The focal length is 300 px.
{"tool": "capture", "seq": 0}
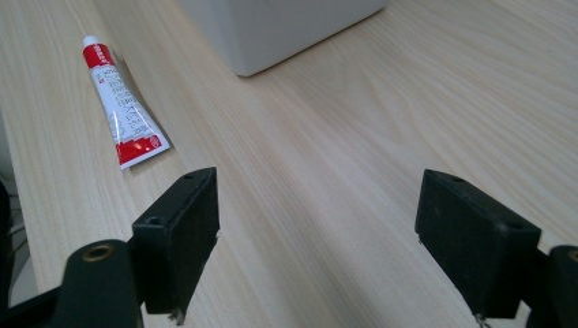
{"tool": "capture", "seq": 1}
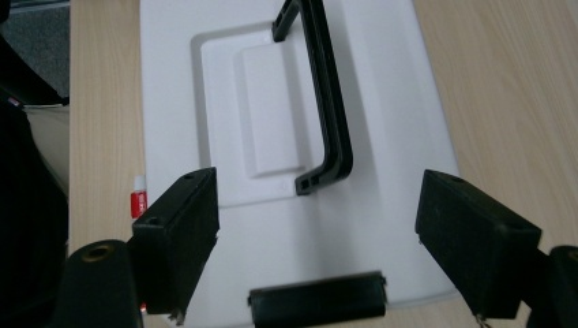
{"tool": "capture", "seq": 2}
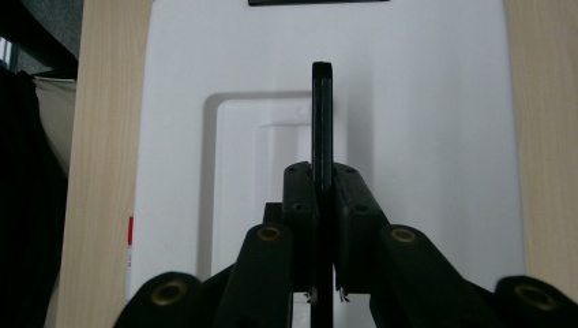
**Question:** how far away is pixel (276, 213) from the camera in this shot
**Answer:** 3.5 inches.

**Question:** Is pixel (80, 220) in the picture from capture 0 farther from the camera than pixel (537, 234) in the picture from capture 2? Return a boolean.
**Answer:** False

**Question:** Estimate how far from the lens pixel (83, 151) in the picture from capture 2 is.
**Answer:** 11.8 inches.

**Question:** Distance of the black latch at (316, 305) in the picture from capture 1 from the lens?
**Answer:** 5.9 inches.

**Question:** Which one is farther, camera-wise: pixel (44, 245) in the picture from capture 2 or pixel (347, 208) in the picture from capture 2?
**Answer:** Pixel (44, 245) in the picture from capture 2.

